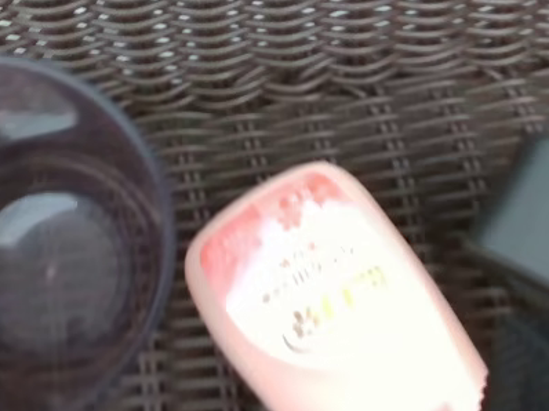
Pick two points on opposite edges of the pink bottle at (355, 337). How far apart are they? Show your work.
Real span: about 4.8 cm
Opposite edges: (267, 404), (432, 281)
Apparent span = sqrt((432 - 267)^2 + (404 - 281)^2) = 206 px
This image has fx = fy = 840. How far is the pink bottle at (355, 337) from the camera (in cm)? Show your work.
Depth = focal length * real span / apparent span = 840 * 4.8 / 206 = 19.6 cm
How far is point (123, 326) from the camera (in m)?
0.238
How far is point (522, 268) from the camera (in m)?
0.183
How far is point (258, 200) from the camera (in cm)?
21.3
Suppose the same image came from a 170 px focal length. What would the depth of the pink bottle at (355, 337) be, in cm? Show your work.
Depth = focal length * real span / apparent span = 170 * 4.8 / 206 = 4.0 cm
